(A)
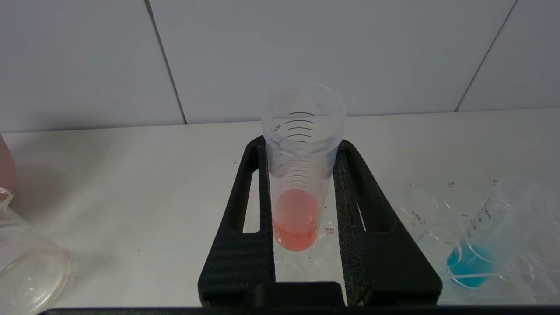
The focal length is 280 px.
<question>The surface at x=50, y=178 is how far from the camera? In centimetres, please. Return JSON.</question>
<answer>{"answer_cm": 34.6}</answer>
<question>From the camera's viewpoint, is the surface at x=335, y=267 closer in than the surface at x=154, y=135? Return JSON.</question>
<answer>{"answer": true}</answer>
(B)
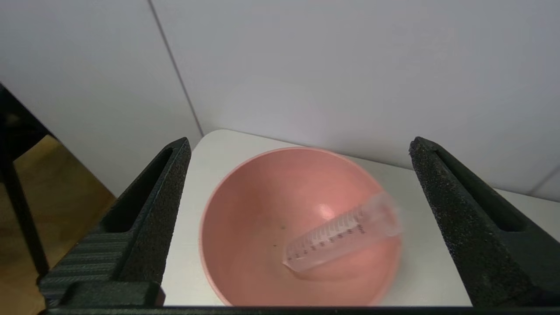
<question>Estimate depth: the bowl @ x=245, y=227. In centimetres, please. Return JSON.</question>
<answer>{"answer_cm": 26.7}</answer>
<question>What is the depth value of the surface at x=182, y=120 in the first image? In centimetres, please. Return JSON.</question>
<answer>{"answer_cm": 41.0}</answer>
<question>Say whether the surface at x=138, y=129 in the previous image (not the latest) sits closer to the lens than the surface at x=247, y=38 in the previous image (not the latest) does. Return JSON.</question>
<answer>{"answer": false}</answer>
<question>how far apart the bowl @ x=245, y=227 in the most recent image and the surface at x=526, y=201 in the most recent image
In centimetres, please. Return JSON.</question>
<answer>{"answer_cm": 28.9}</answer>
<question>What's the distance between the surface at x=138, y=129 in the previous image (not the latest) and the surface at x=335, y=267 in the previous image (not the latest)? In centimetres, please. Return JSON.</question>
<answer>{"answer_cm": 32.4}</answer>
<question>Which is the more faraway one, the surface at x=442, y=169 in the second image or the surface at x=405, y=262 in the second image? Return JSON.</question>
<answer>{"answer": "surface at x=405, y=262 in the second image"}</answer>
